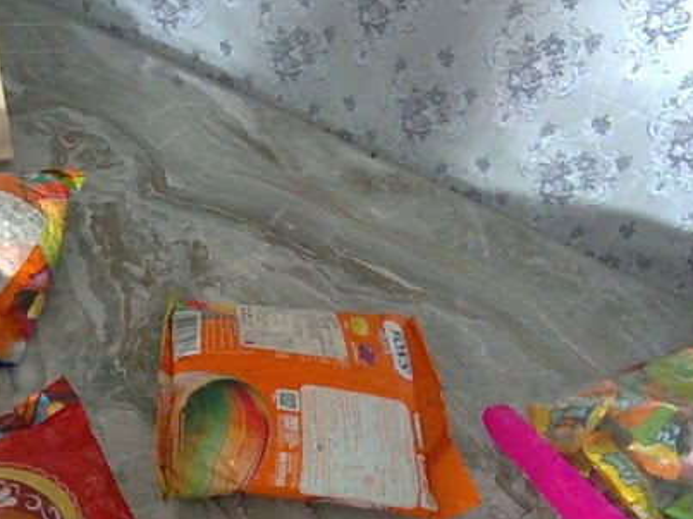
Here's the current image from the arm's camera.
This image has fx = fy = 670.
Relative to the candy packet at [678, 463], is steering to the right a move toward or away from it?
toward
Would moving the orange packet at [300, 428] rightward in the camera view bring it horizontally closer to the candy packet at [678, 463]?
yes
